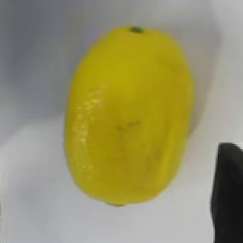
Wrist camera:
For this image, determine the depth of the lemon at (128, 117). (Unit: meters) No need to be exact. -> Maybe 0.17 m.
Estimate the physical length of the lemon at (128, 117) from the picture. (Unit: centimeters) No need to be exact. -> Roughly 7 cm.
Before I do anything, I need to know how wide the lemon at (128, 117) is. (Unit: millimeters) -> 48 mm
